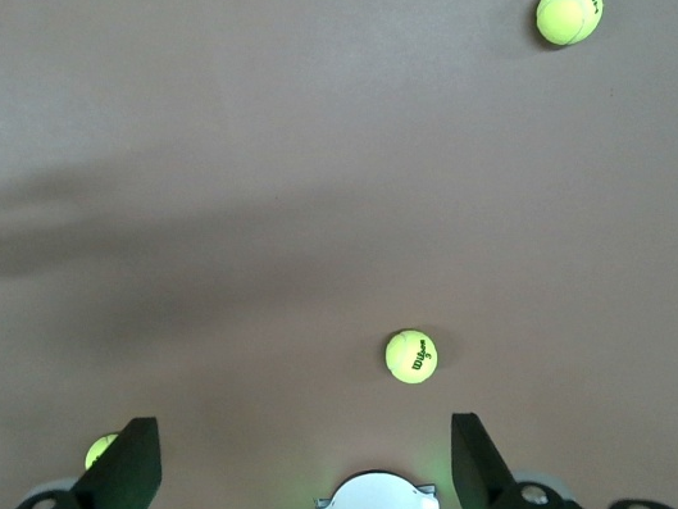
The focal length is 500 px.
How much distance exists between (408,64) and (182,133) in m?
0.294

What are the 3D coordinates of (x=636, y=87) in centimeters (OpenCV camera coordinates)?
(36.3, -20.4, 59.6)

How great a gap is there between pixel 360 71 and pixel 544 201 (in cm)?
28.8

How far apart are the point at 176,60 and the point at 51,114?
17.7cm

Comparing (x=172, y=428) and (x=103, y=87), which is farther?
(x=172, y=428)

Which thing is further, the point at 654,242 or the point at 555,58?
the point at 654,242

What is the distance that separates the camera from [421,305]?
0.685 metres

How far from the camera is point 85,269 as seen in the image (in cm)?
68.0

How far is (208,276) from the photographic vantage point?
0.680m

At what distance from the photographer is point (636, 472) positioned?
758 millimetres

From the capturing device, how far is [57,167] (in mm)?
640

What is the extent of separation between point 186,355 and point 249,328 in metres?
0.103

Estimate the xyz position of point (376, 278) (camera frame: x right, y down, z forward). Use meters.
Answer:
(0.050, 0.033, 0.675)

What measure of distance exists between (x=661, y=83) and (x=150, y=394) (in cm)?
80.2

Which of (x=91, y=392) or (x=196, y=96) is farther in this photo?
(x=91, y=392)

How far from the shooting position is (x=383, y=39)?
1.924ft

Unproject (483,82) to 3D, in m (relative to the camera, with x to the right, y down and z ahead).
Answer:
(0.177, -0.210, 0.598)

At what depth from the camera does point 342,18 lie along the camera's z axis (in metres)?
0.580

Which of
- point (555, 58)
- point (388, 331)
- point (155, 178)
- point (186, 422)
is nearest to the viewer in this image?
point (555, 58)

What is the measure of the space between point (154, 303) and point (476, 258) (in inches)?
17.58

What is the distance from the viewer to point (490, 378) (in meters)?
0.716

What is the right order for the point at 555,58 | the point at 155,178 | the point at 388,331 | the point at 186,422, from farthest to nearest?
the point at 186,422
the point at 388,331
the point at 155,178
the point at 555,58

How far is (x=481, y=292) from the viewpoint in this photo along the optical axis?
67.9cm
